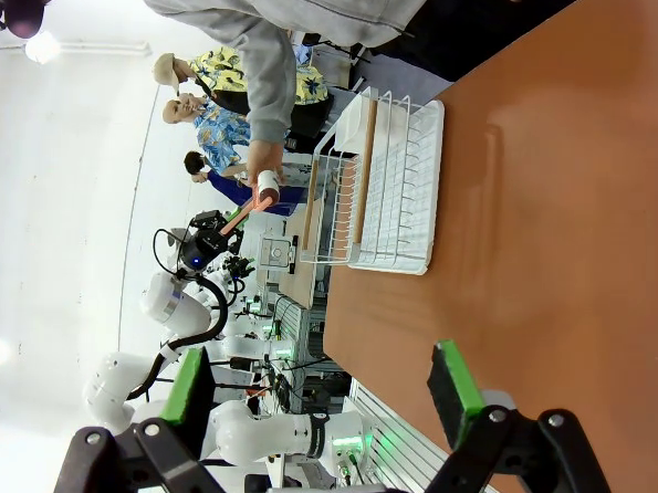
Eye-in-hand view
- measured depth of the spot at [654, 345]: 0.8 feet.
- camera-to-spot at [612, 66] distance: 1.1 feet.
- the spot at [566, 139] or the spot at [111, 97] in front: The spot at [566, 139].
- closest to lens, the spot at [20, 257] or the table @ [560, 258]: The table @ [560, 258].
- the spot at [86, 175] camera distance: 10.7 feet.
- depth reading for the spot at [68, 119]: 10.4 feet.
